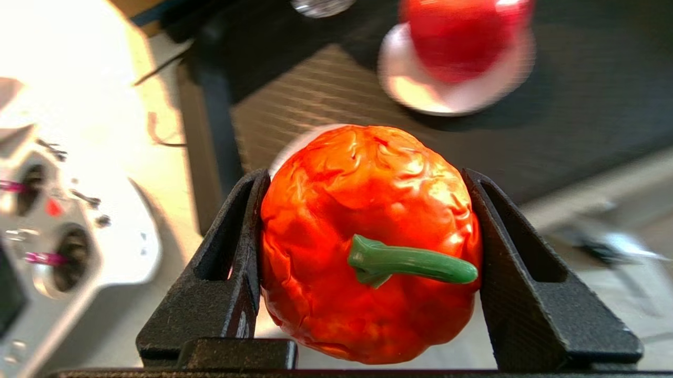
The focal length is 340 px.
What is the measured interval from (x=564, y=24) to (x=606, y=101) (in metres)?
0.067

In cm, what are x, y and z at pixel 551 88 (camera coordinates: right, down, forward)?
(14.7, -6.9, 23.1)

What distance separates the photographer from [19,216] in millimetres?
278

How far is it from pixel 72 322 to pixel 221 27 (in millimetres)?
292

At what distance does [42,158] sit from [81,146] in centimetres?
2.9

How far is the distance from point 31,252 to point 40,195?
0.046 metres

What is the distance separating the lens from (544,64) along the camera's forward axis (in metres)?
0.237

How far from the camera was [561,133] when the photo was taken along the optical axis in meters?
0.222

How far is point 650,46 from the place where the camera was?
0.220 metres

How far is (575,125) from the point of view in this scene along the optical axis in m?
0.220

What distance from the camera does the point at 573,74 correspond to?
229mm

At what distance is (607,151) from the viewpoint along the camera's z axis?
21.0cm

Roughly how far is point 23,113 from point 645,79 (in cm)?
61.3

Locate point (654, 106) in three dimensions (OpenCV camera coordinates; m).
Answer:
(0.197, -0.052, 0.208)

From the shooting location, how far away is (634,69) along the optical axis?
0.716ft

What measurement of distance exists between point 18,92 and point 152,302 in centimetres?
35.8

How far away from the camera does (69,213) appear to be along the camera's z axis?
258mm

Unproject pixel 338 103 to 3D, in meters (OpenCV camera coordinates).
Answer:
(0.001, -0.072, 0.284)
